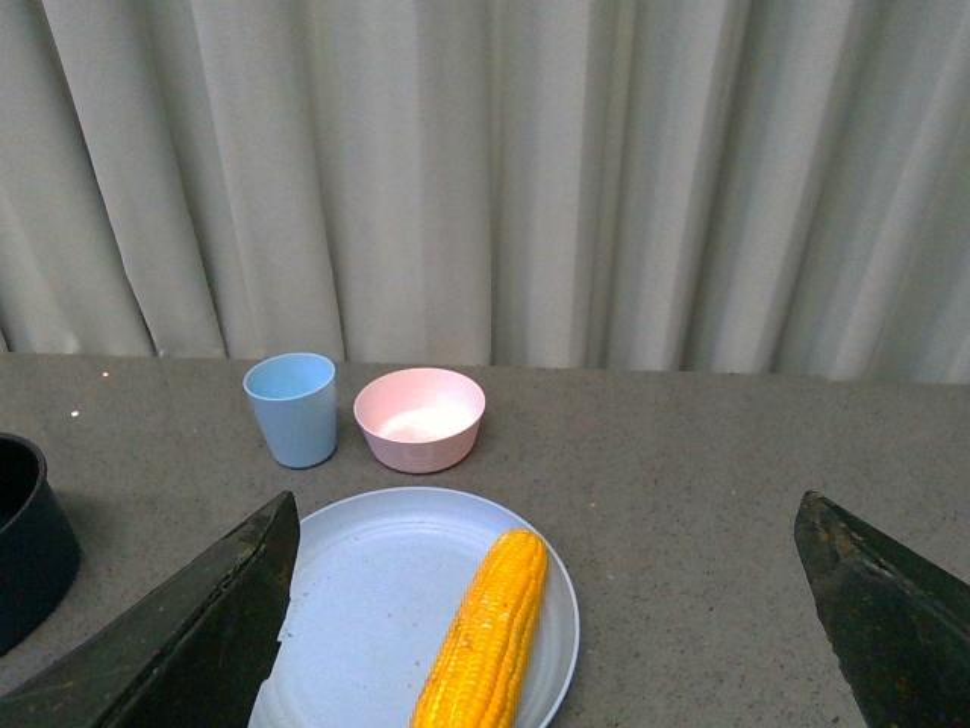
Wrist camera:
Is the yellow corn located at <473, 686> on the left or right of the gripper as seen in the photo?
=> Left.
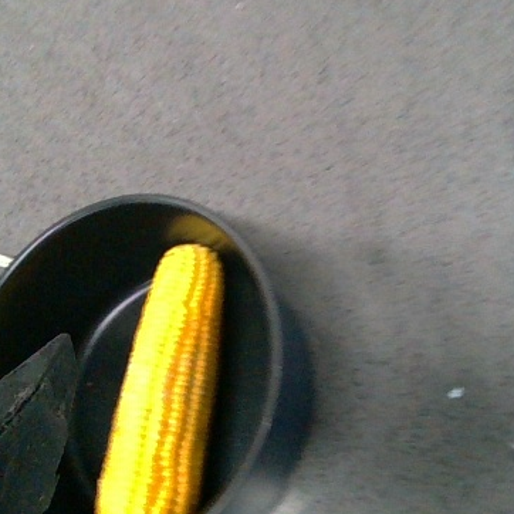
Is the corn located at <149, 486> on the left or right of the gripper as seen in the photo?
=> Left.
